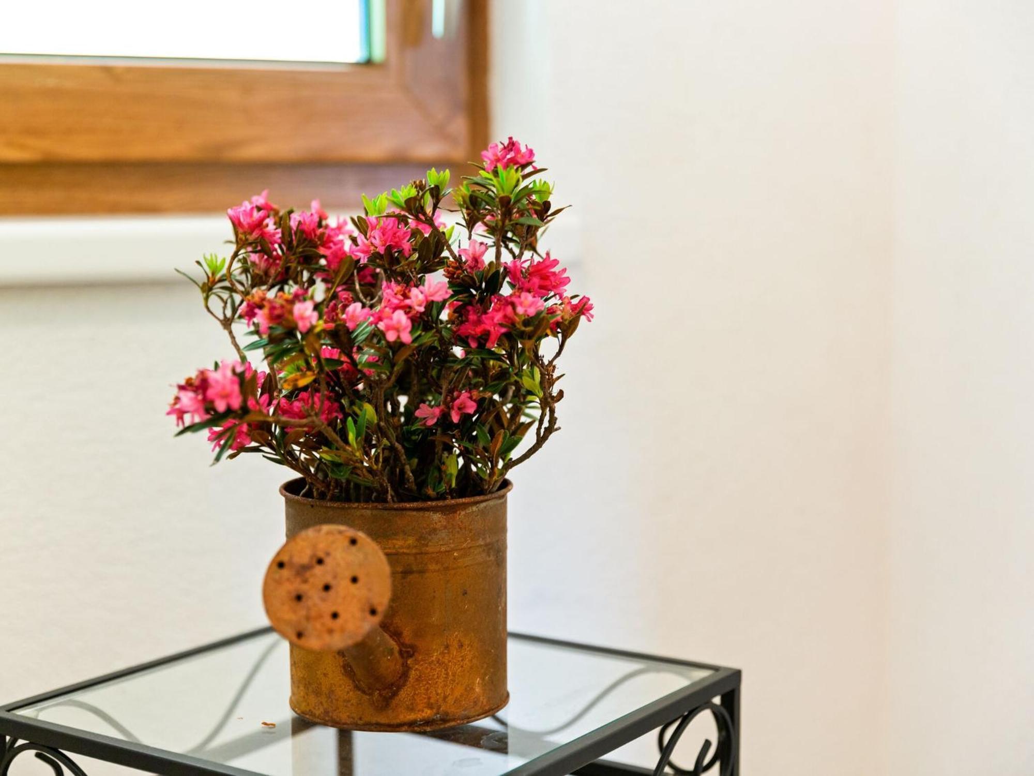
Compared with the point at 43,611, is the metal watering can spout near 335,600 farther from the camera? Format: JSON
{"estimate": false}
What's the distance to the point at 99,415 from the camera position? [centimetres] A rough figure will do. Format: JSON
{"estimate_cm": 143}
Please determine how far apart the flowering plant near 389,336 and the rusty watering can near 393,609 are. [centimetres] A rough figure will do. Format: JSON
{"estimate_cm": 17}
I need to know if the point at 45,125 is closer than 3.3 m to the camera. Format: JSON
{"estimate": true}
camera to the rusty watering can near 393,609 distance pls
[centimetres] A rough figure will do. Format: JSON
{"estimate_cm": 111}
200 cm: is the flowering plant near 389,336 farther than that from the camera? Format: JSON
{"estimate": false}
